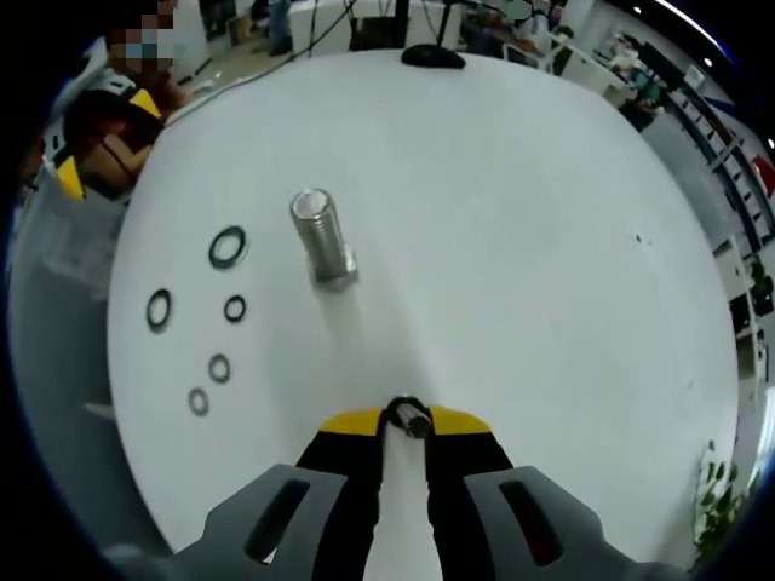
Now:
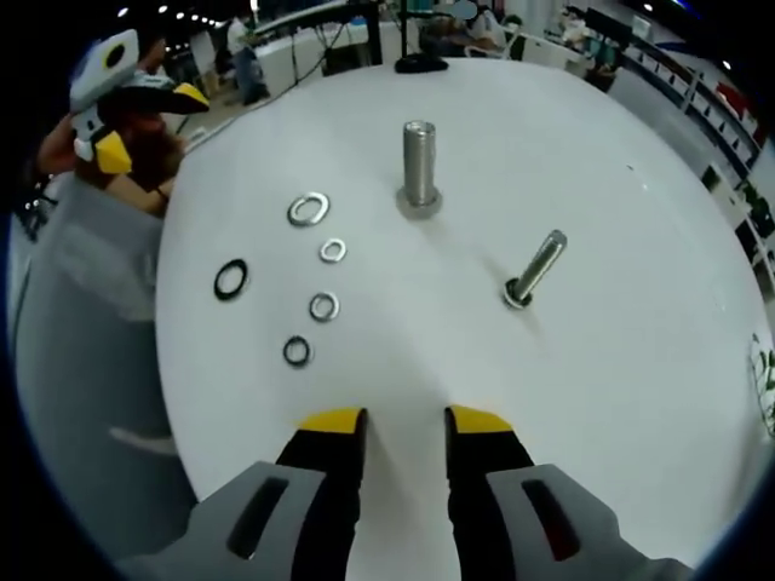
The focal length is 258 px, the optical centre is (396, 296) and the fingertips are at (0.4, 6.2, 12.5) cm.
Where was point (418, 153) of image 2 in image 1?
[317, 236]
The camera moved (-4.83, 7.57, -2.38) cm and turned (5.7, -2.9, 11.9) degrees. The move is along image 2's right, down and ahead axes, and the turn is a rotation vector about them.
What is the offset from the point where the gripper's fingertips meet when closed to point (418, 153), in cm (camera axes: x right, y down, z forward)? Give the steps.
Same point in image 1: (317, 236)
Lens distortion: too large to triangulate
Depth by eye ≈ 13.2 cm
Right of the camera ≈ 1.3 cm
Down from the camera ≈ -8.3 cm
Offset = (right, down, depth) − fingertips = (1.3, -8.3, 13.2) − (0.4, 6.2, 12.5) = (0.9, -14.5, 0.7) cm
Between the fingers? no
